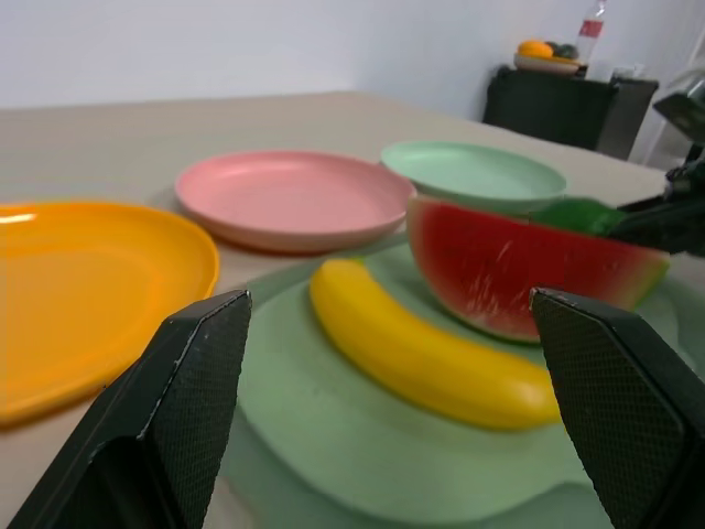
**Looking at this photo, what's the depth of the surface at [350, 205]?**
37.5 cm

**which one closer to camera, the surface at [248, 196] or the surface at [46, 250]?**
the surface at [46, 250]

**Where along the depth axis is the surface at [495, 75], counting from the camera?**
115.1 cm

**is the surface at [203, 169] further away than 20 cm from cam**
yes

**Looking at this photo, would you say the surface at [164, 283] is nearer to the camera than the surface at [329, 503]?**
no

